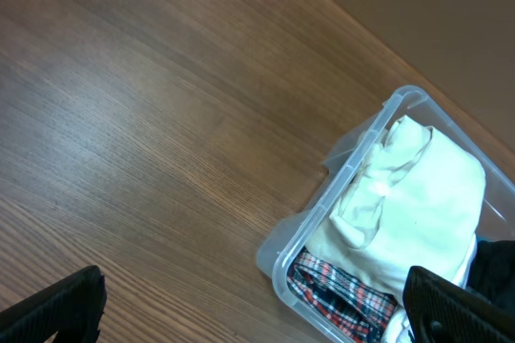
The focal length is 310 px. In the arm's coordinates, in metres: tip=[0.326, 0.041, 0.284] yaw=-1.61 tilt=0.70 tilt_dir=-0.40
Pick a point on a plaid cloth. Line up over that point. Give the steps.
Plaid cloth: at (357, 308)
Where the gripper would land: (185, 243)
Error right in the picture ≈ 0.188 m
Error up in the picture ≈ -0.070 m
Picture right, in the arm's axes = (cos(yaw), sin(yaw)) = (cos(-1.61), sin(-1.61)) = (-0.039, -0.999)
Picture up, in the arm's axes = (-sin(yaw), cos(yaw)) = (0.999, -0.039)
Move = error right · picture right + error up · picture up = 0.188 · (-0.039, -0.999) + (-0.070) · (0.999, -0.039) = (-0.077, -0.185) m
Goal = tip + move = (0.326, 0.041) + (-0.077, -0.185) = (0.249, -0.144) m
Length of the move = √((-0.077)² + (-0.185)²) = 0.200 m
Already lined up (within 0.02 m)? 0.200 ≥ 0.02, so no
